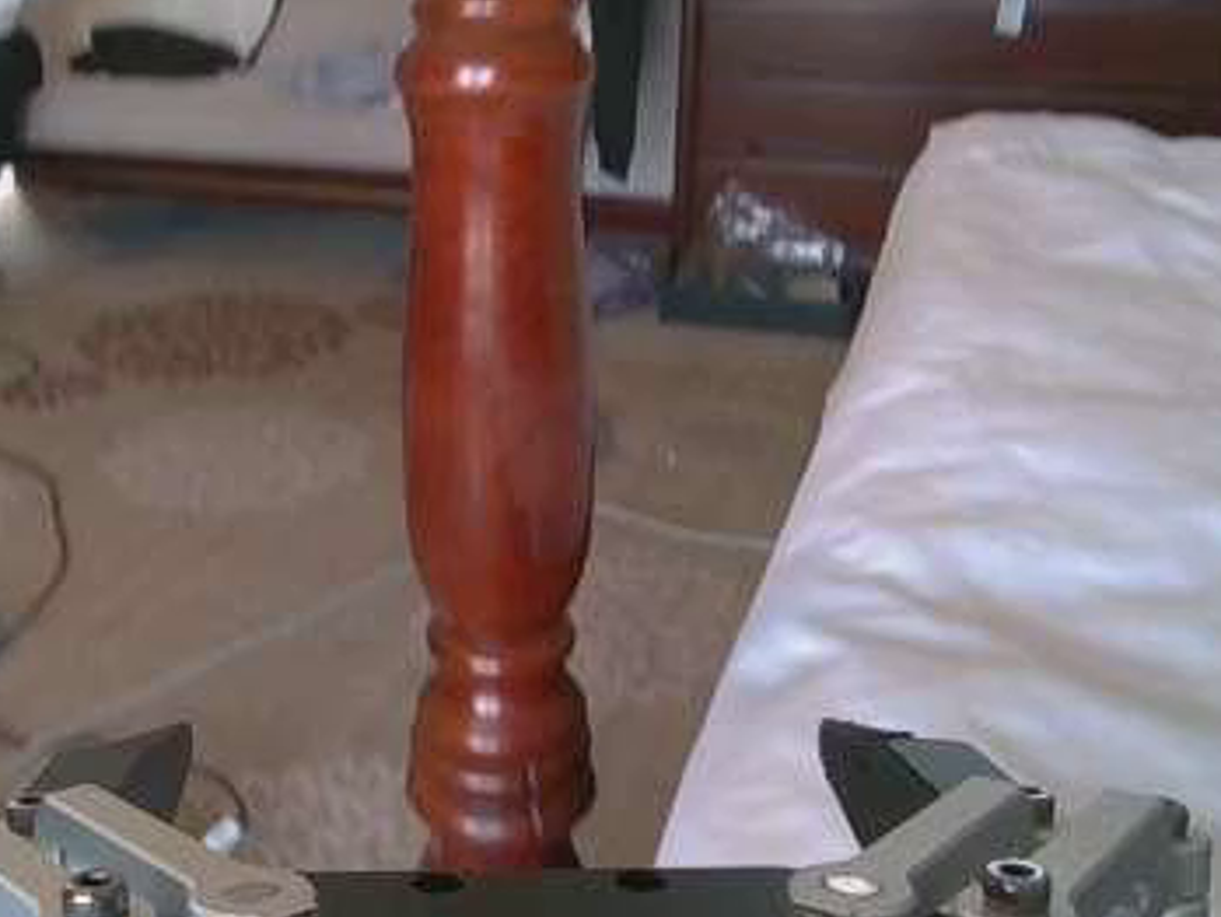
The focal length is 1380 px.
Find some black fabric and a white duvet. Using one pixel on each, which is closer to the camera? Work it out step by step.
Black fabric: pixel (131, 50), depth ≈ 381.5 cm
White duvet: pixel (1180, 453), depth ≈ 68.4 cm
Comparison: 68.4 < 381.5
Closer: white duvet
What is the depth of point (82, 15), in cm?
412.5
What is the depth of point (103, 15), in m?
4.095
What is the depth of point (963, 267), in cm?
103.5
